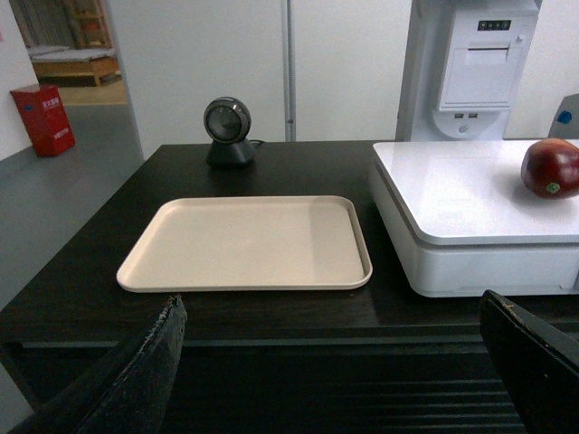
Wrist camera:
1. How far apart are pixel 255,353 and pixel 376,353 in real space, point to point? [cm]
12.6 centimetres
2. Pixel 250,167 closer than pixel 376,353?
No
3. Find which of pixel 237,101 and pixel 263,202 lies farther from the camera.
Pixel 237,101
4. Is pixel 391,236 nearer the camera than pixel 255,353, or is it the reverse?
Pixel 255,353
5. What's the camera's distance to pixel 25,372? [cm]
40.1 centimetres
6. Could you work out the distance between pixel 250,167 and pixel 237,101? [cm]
13.1 centimetres
